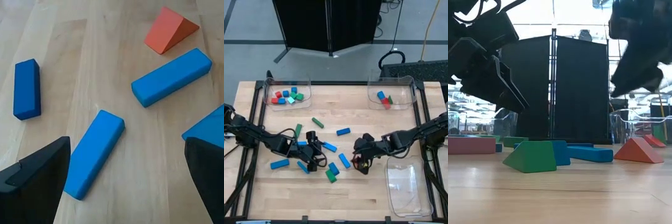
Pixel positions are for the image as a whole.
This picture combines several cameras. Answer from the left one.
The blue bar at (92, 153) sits 64 mm from the gripper's fingertips.
